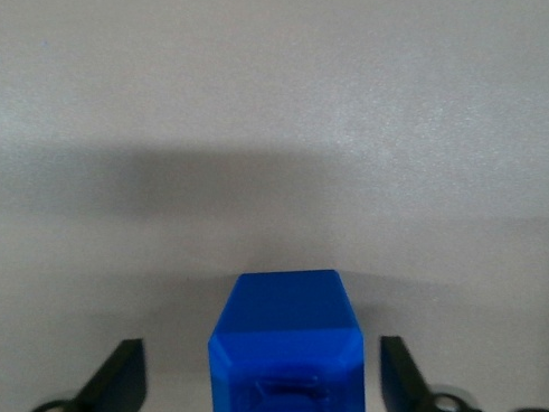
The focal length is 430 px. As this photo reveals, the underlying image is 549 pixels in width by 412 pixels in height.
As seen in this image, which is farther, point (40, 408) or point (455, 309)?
point (455, 309)

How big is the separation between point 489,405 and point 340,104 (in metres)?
0.15

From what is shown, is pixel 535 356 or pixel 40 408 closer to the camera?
pixel 40 408

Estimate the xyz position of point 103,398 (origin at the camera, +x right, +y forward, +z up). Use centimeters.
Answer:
(-4.5, 11.6, -5.0)

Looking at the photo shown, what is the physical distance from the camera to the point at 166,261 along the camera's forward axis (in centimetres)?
19.7

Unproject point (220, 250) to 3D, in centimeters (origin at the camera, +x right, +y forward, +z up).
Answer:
(-2.4, 19.6, -2.0)

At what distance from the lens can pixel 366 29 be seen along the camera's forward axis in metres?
0.18

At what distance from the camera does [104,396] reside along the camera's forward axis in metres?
0.12

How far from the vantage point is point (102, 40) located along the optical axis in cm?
18.9

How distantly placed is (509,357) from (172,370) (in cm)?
15.5

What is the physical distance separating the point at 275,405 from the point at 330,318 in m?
0.03

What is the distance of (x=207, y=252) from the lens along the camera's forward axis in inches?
7.73

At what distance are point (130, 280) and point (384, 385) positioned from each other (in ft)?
0.40

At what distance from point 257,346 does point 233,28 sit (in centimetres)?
13.3

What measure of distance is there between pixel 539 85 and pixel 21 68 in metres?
0.23

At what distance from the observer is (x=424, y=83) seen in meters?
0.18

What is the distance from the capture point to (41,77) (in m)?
0.19

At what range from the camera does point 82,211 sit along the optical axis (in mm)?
197

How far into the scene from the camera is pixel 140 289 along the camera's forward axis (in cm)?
19.9

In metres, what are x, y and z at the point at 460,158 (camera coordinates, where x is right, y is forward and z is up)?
(0.082, 0.187, 0.021)
